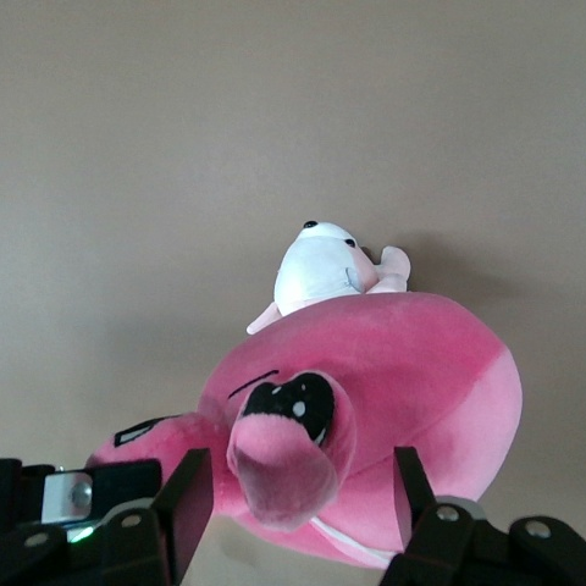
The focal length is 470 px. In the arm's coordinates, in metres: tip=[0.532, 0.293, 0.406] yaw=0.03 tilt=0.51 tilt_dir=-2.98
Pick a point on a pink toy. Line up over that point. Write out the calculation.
Pink toy: pixel (355, 377)
Spot straight below the gripper: (301, 466)
Gap right in the picture ≈ 0.002 m
Gap up in the picture ≈ 0.019 m
Picture right, in the arm's axes = (cos(yaw), sin(yaw)) = (cos(0.03), sin(0.03)) = (1.000, 0.030)
Picture up, in the arm's axes = (-sin(yaw), cos(yaw)) = (-0.030, 1.000)
Move = gap right * picture right + gap up * picture up = 0.002 * (1.000, 0.030) + 0.019 * (-0.030, 1.000) = (0.001, 0.019) m
Target = tip + move = (0.532, 0.293) + (0.001, 0.019) = (0.533, 0.312) m
Length of the move = sqrt(0.001^2 + 0.019^2) = 0.019 m
Lined up to begin with (within 0.02 m)? 0.019 < 0.02, so yes
